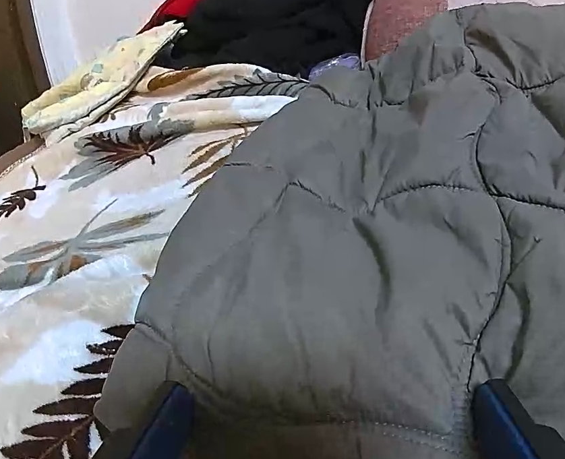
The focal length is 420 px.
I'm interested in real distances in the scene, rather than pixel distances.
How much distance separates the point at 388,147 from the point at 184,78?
43.2 cm

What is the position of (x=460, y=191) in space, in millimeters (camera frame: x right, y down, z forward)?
(64, -15, 140)

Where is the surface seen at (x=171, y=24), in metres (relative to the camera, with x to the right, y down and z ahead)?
(-0.189, -0.337, 0.607)

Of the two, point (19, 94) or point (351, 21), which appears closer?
point (351, 21)

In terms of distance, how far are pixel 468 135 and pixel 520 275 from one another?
0.07 metres

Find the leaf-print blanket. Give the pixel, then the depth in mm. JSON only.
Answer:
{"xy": [0, 309], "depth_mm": 252}

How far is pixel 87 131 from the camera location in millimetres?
527

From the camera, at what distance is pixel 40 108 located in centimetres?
64.1

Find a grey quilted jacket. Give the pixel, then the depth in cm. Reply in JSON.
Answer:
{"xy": [506, 241], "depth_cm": 11.9}

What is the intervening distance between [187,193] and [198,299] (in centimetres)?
23.0

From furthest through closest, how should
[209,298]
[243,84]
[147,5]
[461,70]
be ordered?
[147,5] > [243,84] > [461,70] > [209,298]

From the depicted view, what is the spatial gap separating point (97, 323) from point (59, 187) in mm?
281

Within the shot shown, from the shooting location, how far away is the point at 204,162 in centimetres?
38.9

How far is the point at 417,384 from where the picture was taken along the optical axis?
0.10 metres

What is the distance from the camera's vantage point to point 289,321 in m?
0.12

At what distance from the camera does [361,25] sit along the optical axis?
0.49 metres

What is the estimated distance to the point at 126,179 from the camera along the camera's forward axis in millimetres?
395

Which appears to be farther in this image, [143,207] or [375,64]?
[143,207]

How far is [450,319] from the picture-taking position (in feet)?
0.36
